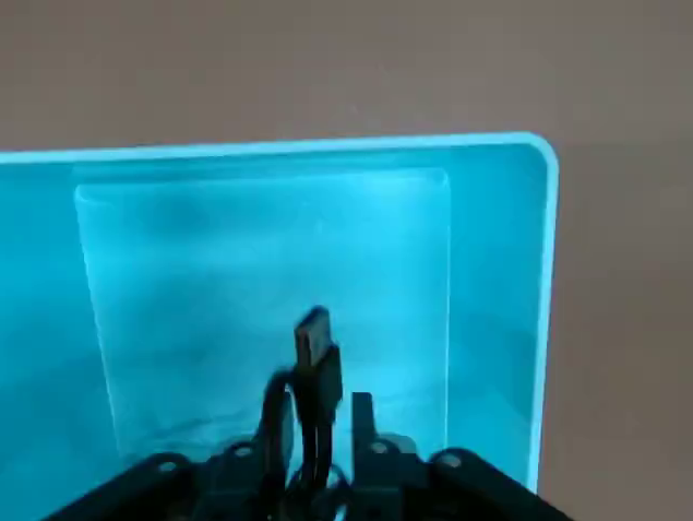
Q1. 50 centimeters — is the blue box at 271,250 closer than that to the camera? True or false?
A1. true

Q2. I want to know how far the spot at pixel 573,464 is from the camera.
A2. The spot at pixel 573,464 sits about 29.4 centimeters away.

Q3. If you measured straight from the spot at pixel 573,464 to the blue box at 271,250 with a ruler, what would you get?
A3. Close to 25.7 centimeters.

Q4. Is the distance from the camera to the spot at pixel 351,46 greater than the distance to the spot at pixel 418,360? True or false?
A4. false

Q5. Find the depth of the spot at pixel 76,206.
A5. Roughly 24.1 centimeters from the viewpoint.

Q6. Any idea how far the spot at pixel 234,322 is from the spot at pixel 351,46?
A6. I'd say 17.4 centimeters.

